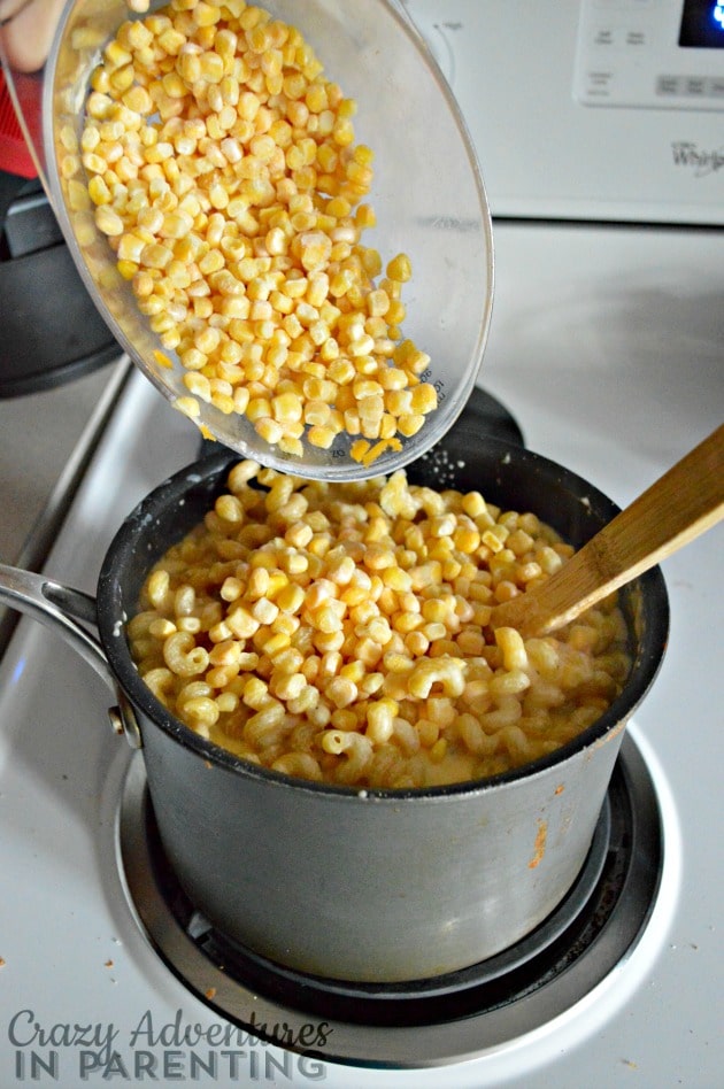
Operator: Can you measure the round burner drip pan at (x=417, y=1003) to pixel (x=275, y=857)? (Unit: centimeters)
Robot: approximately 9.7 cm
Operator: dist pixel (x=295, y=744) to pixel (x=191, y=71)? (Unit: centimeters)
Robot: approximately 28.4 cm
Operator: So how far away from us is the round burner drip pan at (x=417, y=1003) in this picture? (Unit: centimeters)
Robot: approximately 64.6 cm
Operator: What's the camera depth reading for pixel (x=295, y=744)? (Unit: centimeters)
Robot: approximately 65.4 cm
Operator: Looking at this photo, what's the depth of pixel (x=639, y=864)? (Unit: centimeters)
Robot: approximately 68.5 cm
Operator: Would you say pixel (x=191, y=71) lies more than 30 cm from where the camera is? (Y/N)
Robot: Y
